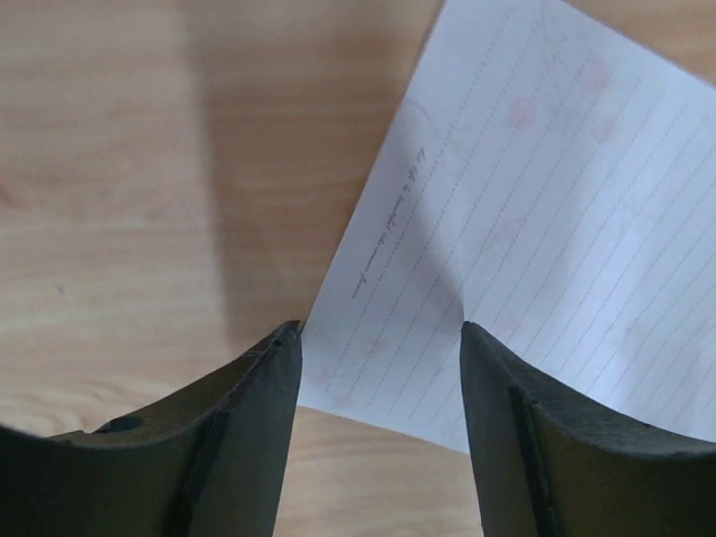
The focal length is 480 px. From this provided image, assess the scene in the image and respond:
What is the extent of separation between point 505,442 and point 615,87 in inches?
3.79

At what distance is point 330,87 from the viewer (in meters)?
0.122

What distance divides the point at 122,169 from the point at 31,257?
0.126 feet

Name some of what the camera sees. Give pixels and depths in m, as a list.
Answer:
- letter (594, 235): 0.143 m

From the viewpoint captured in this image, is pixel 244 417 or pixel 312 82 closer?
pixel 244 417

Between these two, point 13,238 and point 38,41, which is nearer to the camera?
point 38,41

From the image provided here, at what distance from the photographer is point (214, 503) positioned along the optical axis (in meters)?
0.072

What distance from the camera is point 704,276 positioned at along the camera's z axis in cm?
15.1

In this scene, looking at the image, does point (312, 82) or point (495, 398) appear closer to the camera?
point (495, 398)

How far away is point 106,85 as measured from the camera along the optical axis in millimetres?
119

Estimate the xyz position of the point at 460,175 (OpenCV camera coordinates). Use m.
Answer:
(0.028, -0.026, 0.133)

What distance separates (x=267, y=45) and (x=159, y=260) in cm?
6.6

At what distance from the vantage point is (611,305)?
154 millimetres

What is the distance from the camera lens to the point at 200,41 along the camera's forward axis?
0.116 m

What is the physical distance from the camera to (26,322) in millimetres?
147

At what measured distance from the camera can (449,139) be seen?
12.8 cm

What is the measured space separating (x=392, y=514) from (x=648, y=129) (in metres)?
0.166

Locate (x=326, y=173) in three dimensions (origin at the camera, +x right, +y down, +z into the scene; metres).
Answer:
(-0.008, -0.025, 0.131)
